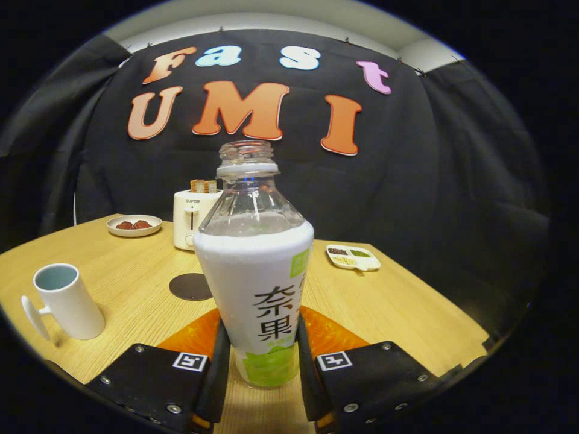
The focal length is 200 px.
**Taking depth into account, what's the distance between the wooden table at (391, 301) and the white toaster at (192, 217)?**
46.8 centimetres

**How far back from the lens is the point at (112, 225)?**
41.2 centimetres

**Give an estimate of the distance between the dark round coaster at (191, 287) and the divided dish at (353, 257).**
40.4 centimetres

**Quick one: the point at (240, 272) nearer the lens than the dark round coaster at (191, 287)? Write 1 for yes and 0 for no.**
1

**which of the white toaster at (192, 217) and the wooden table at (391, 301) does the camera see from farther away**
The white toaster

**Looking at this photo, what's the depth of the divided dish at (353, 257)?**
50.5 centimetres

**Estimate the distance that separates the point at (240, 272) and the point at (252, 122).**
66.1 centimetres

